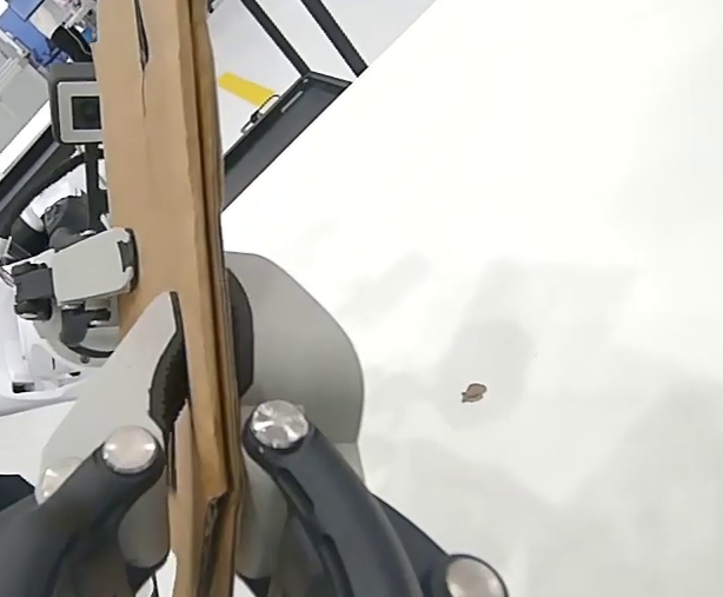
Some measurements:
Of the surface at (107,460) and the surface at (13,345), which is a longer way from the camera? The surface at (13,345).
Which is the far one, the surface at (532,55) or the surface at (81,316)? The surface at (532,55).
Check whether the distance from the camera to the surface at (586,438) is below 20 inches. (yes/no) Yes.
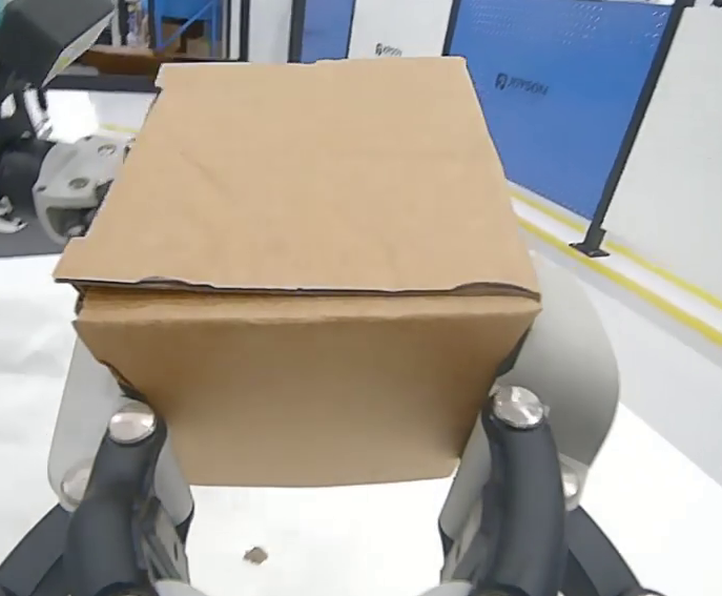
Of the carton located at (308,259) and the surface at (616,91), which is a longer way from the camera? The surface at (616,91).
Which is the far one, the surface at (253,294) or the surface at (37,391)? The surface at (37,391).
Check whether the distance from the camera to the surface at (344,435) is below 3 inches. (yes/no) No.
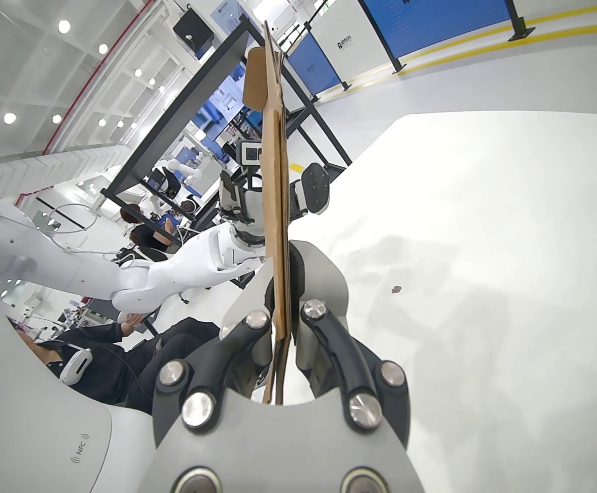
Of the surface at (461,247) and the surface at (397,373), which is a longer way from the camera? The surface at (461,247).
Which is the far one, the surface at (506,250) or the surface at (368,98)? The surface at (368,98).
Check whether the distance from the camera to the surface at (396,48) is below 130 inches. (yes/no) Yes.
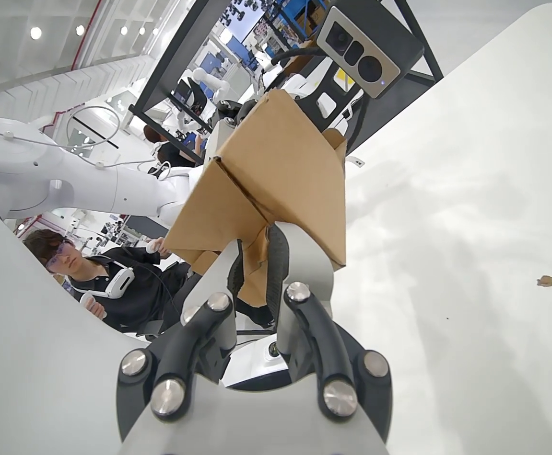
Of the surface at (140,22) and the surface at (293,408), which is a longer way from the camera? The surface at (140,22).
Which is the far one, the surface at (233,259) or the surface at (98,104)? The surface at (98,104).
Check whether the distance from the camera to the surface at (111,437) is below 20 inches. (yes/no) Yes.
